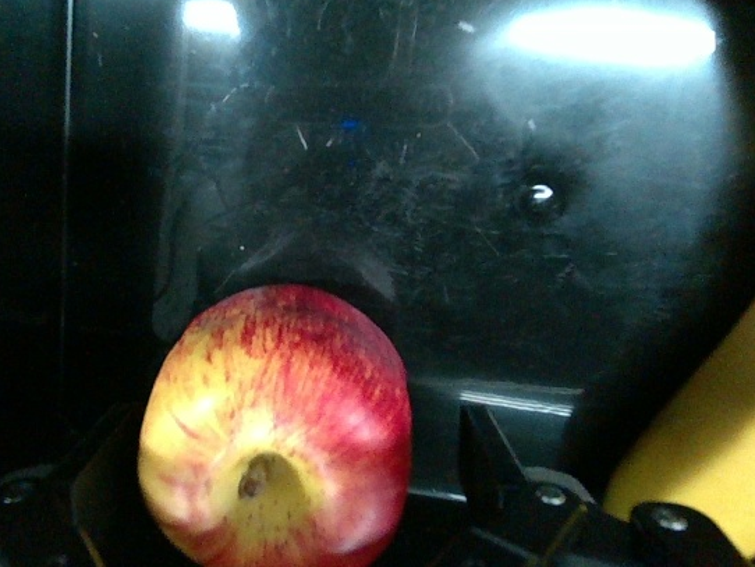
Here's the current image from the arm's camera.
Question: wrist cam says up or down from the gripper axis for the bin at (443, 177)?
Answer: up

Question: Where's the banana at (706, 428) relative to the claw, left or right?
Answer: right

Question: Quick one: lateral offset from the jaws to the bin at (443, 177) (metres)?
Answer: right 0.043

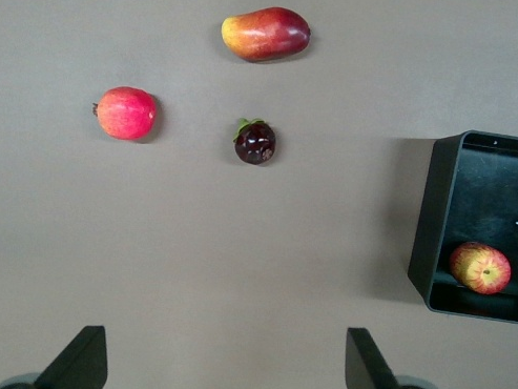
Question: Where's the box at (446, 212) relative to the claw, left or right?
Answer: right

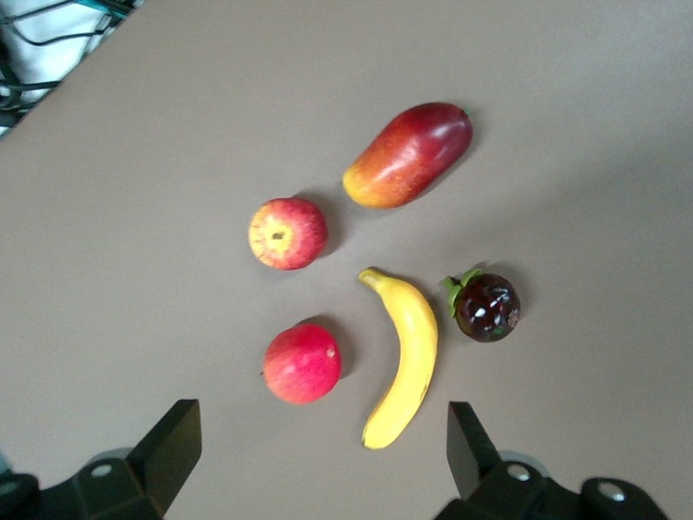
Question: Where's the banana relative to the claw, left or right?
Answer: right

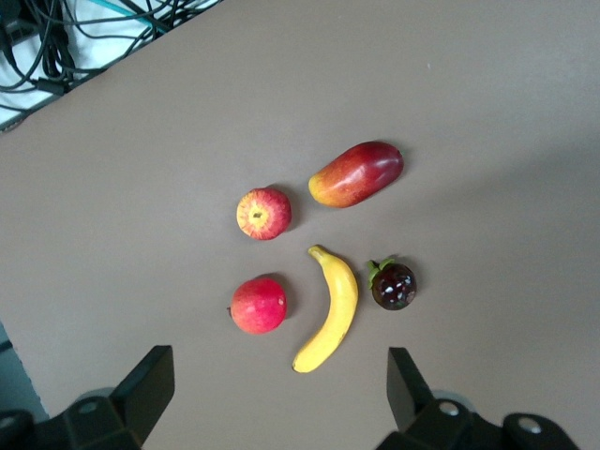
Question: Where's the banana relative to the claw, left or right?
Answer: right

